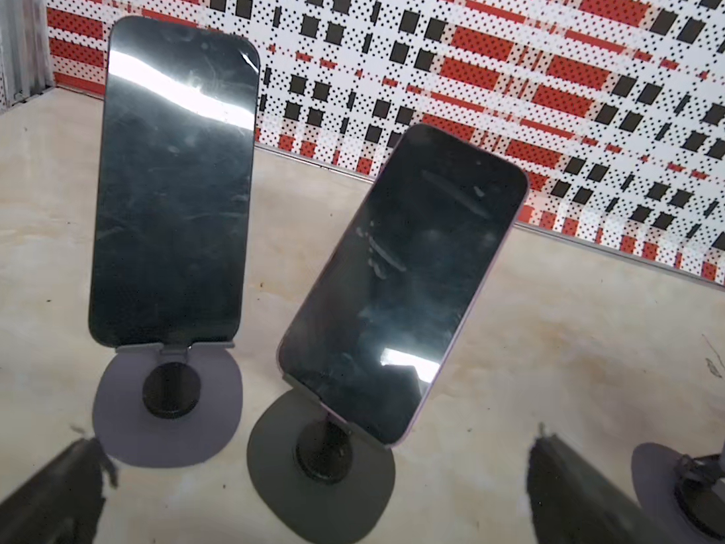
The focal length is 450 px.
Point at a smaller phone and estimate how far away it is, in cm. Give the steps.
Location: (370, 334)
Endpoints: (329, 411), (481, 150)
Size in the image = sqrt((481 - 329)**2 + (411 - 150)**2) = 302 px
True size ~ 14.5 cm
Distance from the camera = focal length * true size / size in the image = 450 * 14.5 / 302 = 21.6 cm
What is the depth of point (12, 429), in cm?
23.2
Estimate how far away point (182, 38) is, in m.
0.217
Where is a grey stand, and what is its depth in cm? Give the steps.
Location: (322, 475)
Endpoints: (252, 430), (379, 517)
Size in the image = sqrt((379 - 252)**2 + (517 - 430)**2) = 154 px
True size ~ 8.2 cm
Distance from the camera = focal length * true size / size in the image = 450 * 8.2 / 154 = 24.0 cm
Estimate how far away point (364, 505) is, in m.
0.243
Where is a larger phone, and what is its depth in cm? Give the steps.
Location: (181, 97)
Endpoints: (98, 179), (249, 191)
Size in the image = sqrt((249 - 98)**2 + (191 - 179)**2) = 151 px
True size ~ 7.1 cm
Distance from the camera = focal length * true size / size in the image = 450 * 7.1 / 151 = 21.2 cm
